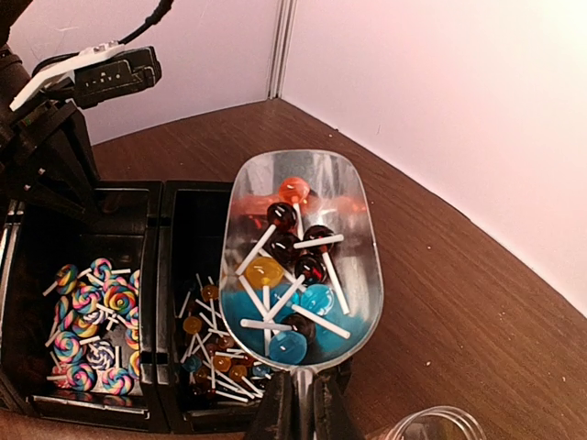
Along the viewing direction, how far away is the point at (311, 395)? 7.7 cm.
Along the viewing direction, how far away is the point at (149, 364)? 15.1 cm.
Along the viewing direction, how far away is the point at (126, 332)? 21.4 cm.
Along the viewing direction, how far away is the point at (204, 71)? 60.6 cm.
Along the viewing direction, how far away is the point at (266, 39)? 66.7 cm.
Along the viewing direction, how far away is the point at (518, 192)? 42.6 cm.
